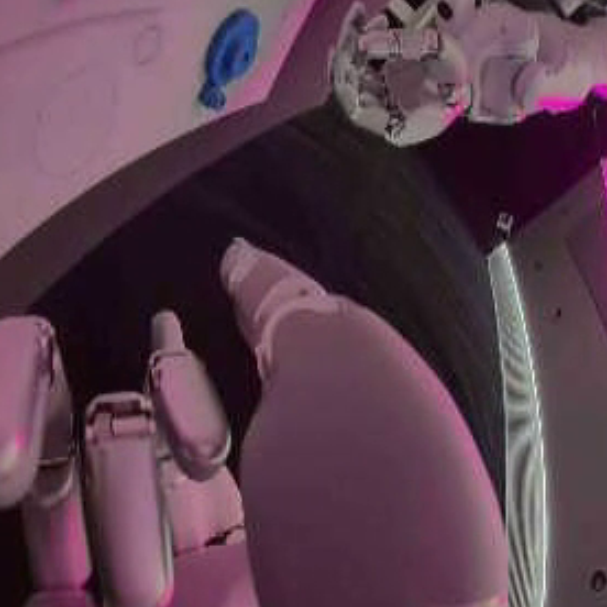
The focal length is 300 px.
the surface at (190, 111) z distance from camera (centimeters) ... 25
the surface at (500, 243) z distance from camera (centimeters) ... 248
the surface at (489, 159) z distance from camera (centimeters) ... 219
